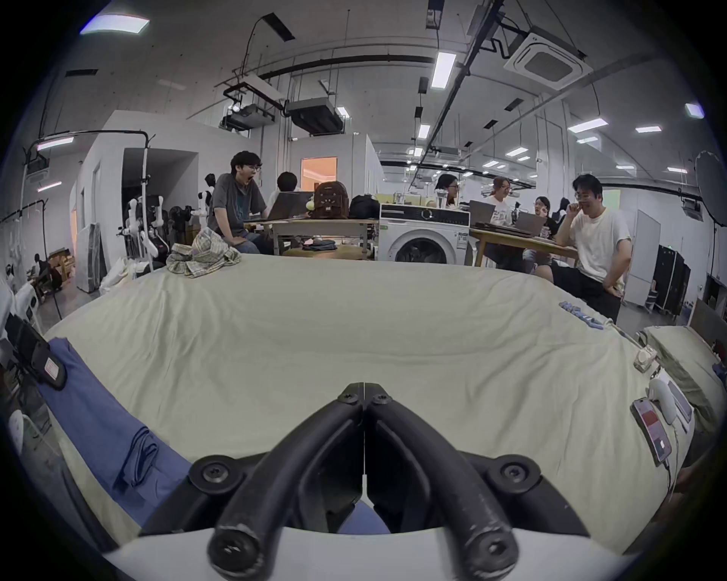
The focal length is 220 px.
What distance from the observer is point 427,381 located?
282 millimetres

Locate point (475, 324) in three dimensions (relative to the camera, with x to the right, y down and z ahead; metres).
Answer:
(0.246, 0.074, 0.430)

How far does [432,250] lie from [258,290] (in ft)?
3.64

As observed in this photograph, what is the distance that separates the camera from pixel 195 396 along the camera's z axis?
0.21 metres

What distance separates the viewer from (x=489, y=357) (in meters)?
0.33

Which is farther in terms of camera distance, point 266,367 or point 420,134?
point 420,134

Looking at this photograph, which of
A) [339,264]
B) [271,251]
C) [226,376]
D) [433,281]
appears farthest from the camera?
[271,251]

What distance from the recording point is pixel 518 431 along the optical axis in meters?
0.18

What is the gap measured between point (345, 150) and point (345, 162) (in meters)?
0.38

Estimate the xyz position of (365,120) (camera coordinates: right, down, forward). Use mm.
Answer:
(76, -5678, 5745)

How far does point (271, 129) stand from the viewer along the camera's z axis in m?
4.51

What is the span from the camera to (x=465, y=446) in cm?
18.1

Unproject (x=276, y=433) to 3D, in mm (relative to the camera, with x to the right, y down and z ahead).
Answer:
(-97, 159, 194)

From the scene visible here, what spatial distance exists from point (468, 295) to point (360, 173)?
591.9 centimetres

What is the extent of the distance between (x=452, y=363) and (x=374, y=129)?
7901mm

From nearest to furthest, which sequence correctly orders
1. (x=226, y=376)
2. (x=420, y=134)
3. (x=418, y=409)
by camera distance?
(x=418, y=409)
(x=226, y=376)
(x=420, y=134)

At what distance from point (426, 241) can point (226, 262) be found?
1131 mm

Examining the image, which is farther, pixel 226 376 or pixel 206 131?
pixel 206 131

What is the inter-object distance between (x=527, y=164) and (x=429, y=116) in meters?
3.60

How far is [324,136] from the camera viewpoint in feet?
16.62

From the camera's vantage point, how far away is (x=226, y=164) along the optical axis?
394.8cm

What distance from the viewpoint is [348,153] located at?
5238 mm

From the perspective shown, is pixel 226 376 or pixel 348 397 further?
pixel 226 376
